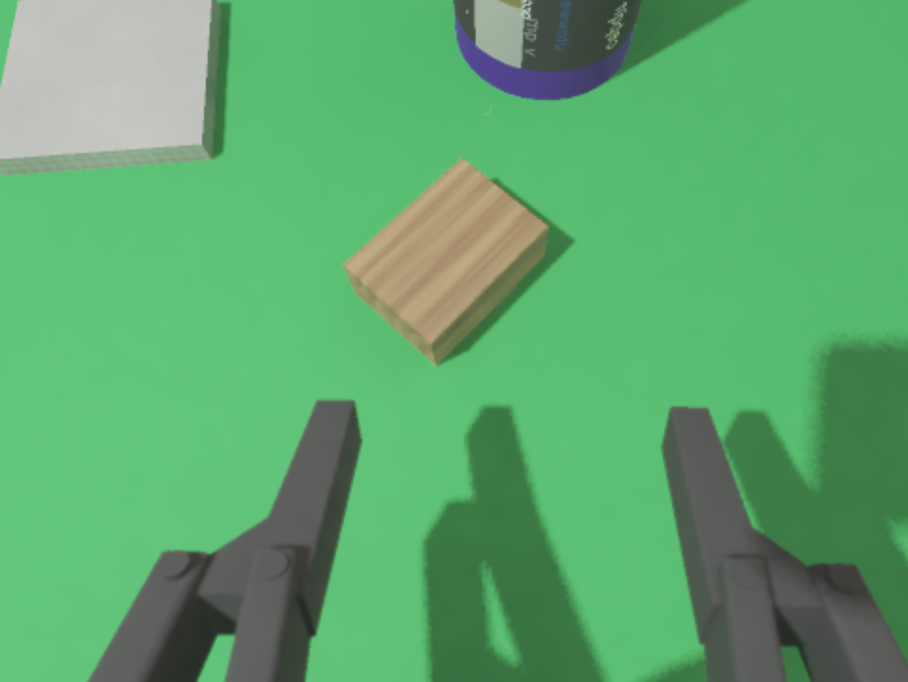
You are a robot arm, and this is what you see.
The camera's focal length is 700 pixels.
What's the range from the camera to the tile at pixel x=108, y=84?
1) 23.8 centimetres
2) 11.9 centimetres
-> 1)
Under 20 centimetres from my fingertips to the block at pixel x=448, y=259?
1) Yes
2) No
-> 1)
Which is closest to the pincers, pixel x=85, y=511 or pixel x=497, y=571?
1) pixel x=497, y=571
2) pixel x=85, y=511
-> 1)
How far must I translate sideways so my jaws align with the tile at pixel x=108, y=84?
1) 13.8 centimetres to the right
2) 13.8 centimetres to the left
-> 2)
